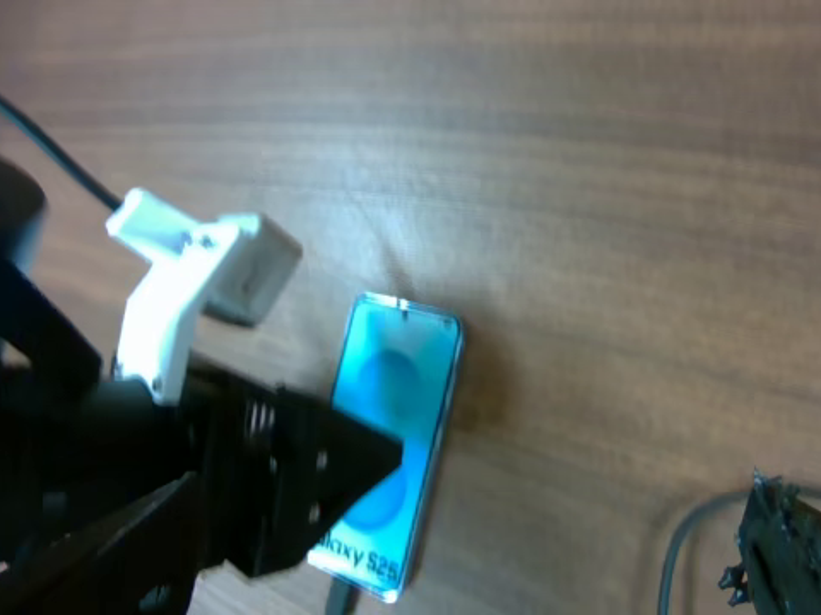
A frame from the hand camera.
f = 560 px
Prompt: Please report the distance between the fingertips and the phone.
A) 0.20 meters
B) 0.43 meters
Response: A)

